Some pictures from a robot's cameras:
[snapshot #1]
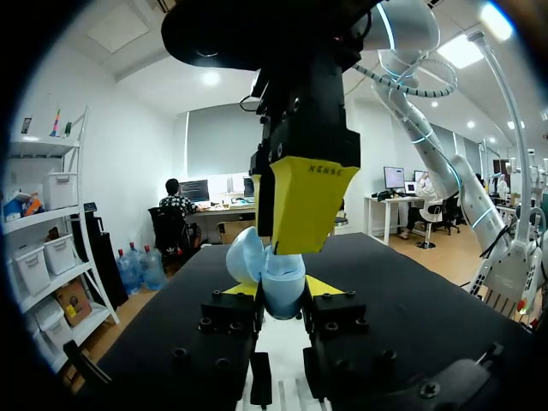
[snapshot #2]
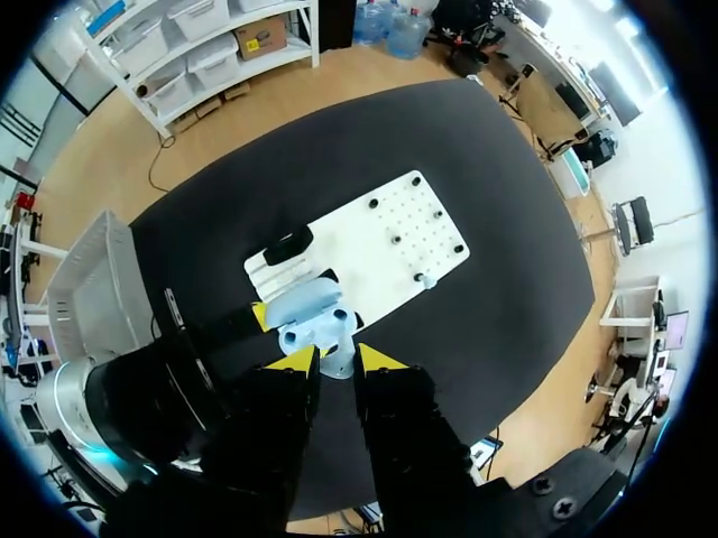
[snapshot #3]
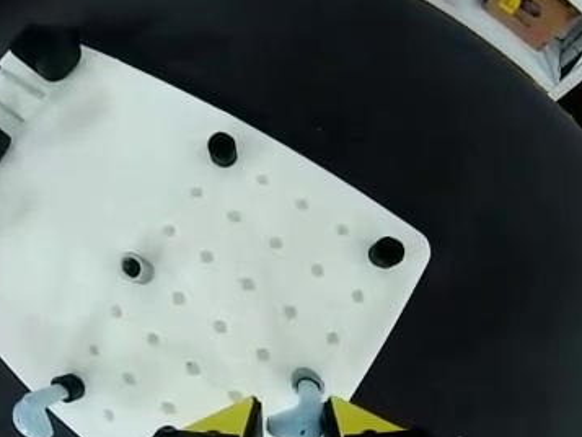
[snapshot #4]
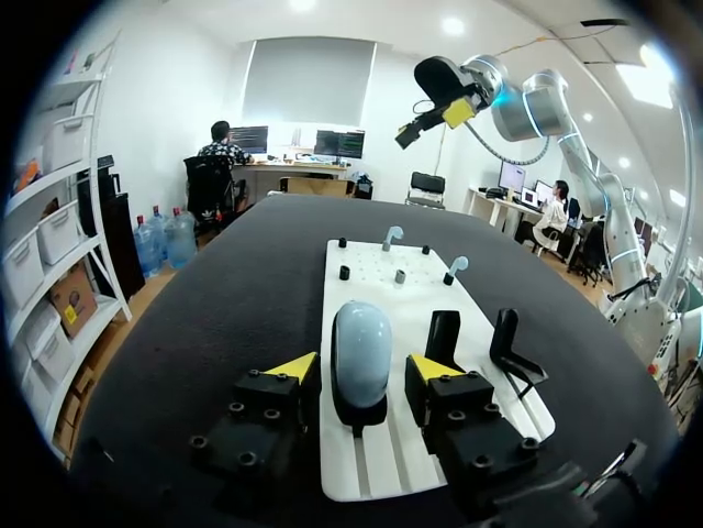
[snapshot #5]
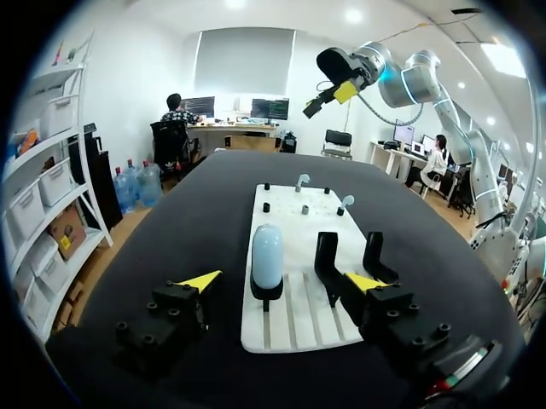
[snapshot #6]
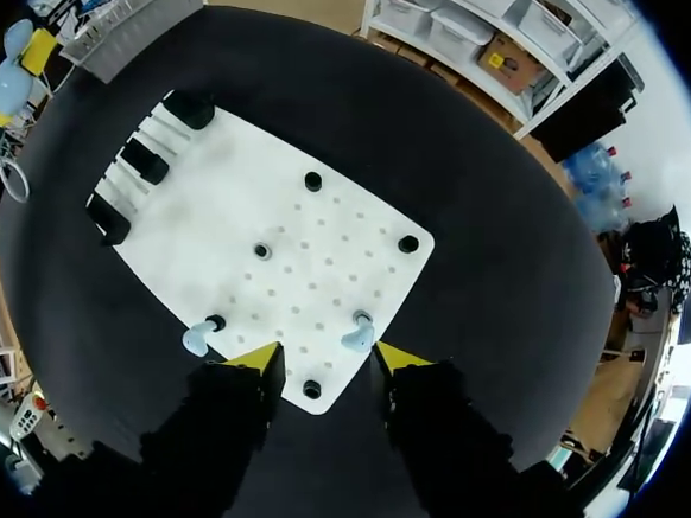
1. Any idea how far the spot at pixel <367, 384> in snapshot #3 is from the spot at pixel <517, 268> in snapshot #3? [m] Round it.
0.1
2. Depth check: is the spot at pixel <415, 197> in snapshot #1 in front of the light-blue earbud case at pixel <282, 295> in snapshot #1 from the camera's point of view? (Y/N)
N.
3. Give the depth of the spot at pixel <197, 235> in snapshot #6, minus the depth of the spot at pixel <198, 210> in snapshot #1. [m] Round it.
-2.0
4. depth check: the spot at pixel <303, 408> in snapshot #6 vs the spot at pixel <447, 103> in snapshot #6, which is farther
spot at pixel <447, 103> in snapshot #6
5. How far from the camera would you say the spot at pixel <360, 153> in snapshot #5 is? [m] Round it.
2.7
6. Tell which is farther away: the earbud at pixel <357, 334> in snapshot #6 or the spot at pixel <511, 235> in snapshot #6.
spot at pixel <511, 235> in snapshot #6
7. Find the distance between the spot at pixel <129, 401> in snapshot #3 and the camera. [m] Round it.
0.1
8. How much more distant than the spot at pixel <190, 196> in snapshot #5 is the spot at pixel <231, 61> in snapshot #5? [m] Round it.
1.7
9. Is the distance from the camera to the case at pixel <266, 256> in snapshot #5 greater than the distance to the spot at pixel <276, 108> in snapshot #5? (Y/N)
N.
